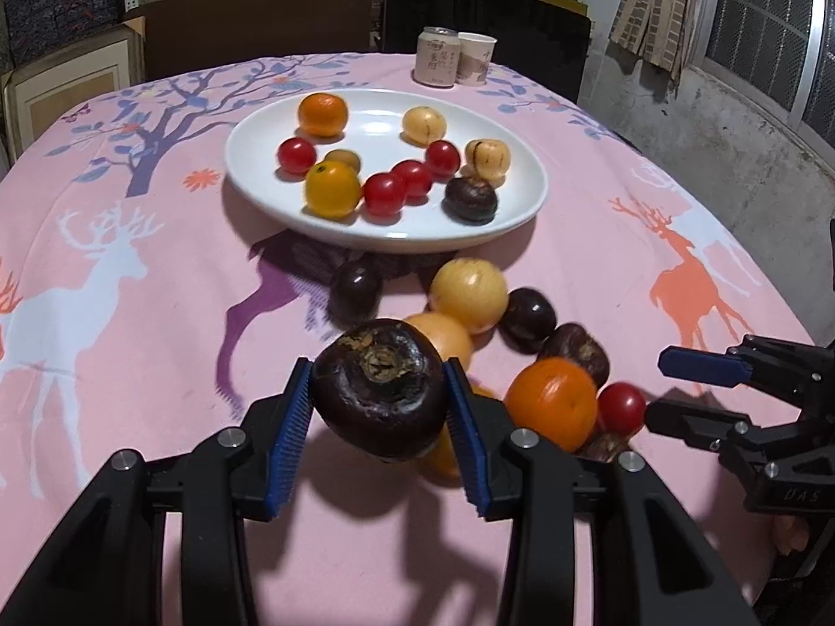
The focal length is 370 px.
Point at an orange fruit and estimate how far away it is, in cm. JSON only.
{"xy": [550, 397], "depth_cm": 13.3}
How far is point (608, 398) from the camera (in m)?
0.154
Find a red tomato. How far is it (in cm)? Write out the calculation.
Position in the image: (417, 175)
Edges: (403, 161), (426, 194)
Apparent span = sqrt((426 - 403)^2 + (194 - 161)^2) = 40 px
Real span: about 2.9 cm
Depth = focal length * real span / apparent span = 370 * 2.9 / 40 = 26.8 cm
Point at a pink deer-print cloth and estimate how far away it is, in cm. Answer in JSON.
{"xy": [160, 306], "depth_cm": 19.1}
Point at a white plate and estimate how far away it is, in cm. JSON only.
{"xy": [374, 138], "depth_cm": 34.0}
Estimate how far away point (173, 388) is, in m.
0.156
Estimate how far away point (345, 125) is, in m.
0.347
